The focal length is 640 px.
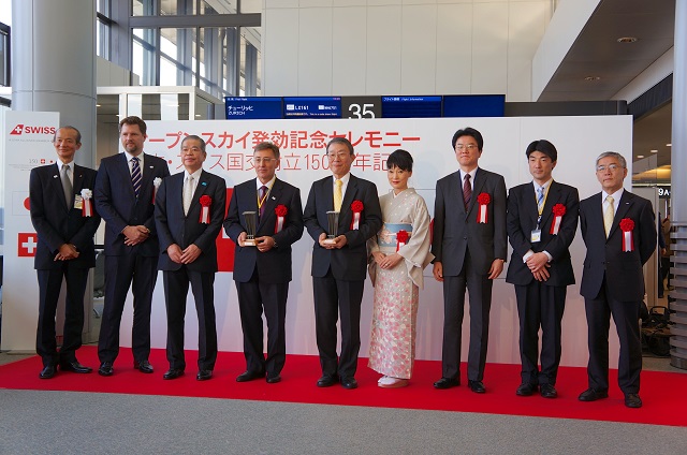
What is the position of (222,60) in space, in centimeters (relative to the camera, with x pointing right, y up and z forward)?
(-241, 334, 1287)

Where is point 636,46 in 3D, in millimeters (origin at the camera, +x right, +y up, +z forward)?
(3671, 2270, 8078)

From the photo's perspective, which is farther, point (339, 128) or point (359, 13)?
point (359, 13)

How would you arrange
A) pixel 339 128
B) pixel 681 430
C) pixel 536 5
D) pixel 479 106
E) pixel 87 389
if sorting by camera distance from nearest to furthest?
pixel 681 430 → pixel 87 389 → pixel 339 128 → pixel 479 106 → pixel 536 5

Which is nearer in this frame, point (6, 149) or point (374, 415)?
point (374, 415)

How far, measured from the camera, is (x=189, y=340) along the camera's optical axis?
5.53 meters

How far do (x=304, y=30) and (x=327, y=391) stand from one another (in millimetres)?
9327

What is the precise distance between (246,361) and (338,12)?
8.96 meters

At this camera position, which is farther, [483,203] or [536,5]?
[536,5]

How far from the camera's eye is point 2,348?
17.7ft

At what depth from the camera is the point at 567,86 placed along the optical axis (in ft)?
33.7

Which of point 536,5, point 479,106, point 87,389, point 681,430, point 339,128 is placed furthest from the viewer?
point 536,5

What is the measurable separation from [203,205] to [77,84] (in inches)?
94.6

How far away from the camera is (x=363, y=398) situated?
3910 millimetres

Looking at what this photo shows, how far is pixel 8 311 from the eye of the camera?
17.8ft

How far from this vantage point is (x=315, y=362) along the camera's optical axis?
16.6 feet

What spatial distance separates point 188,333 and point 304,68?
7660 mm

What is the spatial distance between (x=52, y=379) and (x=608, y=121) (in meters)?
4.48

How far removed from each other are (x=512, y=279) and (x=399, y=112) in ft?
9.36

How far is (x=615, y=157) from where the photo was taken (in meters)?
3.92

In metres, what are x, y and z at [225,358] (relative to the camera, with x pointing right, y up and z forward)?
(-0.94, -1.05, 5.12)

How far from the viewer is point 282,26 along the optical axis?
1216cm

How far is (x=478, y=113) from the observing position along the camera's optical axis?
656cm
